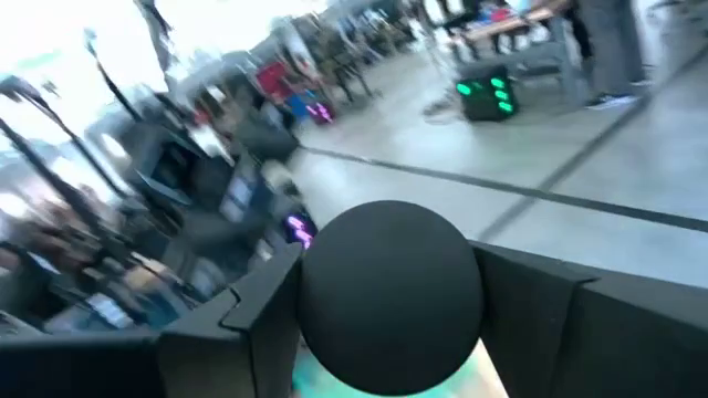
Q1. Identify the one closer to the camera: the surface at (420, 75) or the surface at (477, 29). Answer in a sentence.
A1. Of the surface at (420, 75) and the surface at (477, 29), the shallower in depth is the surface at (477, 29).

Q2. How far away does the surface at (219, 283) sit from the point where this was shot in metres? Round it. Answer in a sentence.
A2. From the viewpoint of this photo, the surface at (219, 283) is 0.3 metres away.

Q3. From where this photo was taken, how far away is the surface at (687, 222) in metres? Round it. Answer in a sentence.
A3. The camera sees the surface at (687, 222) at a depth of 1.6 metres.

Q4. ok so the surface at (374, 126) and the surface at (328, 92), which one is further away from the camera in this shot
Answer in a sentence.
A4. For the surface at (374, 126) versus the surface at (328, 92), the deeper object is the surface at (328, 92).

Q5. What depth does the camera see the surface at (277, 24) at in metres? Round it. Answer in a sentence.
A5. The surface at (277, 24) appears at a camera distance of 5.3 metres.

